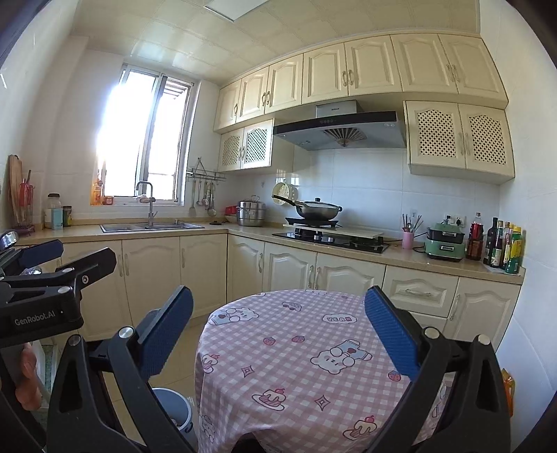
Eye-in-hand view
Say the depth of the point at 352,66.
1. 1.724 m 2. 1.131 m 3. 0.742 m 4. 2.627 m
2.
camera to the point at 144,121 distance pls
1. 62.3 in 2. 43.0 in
1.
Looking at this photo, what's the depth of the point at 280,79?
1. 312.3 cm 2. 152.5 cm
2.
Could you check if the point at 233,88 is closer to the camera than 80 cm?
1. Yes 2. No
2.
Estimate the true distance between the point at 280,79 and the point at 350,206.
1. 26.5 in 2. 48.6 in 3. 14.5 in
2.
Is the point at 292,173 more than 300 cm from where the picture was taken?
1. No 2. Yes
1.
